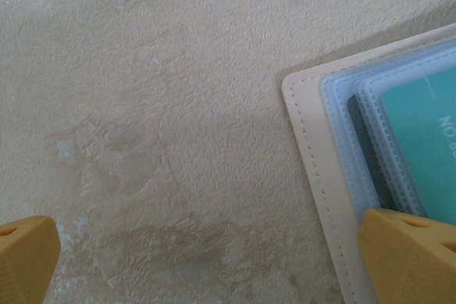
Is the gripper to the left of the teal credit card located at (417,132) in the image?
Yes
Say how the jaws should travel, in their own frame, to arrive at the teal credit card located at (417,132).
Right by 0.060 m; up by 0.030 m; forward by 0.005 m
